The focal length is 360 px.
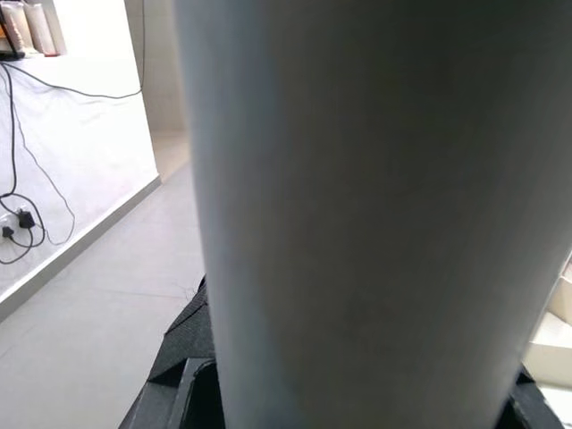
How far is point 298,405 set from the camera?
6.0 cm

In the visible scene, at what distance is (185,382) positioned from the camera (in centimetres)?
6.0

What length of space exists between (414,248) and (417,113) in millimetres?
17

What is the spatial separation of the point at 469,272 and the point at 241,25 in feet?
0.137

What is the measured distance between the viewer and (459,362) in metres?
0.055

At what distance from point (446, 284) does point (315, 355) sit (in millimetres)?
22

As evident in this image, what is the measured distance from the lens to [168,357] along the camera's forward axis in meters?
0.067

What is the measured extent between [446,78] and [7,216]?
1.469m

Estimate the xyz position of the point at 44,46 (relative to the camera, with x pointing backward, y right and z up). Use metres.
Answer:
(-1.318, -0.886, 0.592)

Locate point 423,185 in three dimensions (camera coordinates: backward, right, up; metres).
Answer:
(-0.043, 0.016, 0.003)

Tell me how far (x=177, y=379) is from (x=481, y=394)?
0.168 feet

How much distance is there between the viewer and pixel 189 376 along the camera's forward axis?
0.061m

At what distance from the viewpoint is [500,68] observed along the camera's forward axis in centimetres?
3.9

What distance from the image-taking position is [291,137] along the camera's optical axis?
4.3cm

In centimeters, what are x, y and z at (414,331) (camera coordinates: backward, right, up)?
(-5.1, 1.8, -1.7)

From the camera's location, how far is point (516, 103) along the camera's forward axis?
4.0 centimetres

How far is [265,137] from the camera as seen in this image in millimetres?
44

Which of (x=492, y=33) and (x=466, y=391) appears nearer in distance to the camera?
(x=492, y=33)

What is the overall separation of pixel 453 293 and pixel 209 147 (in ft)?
0.127
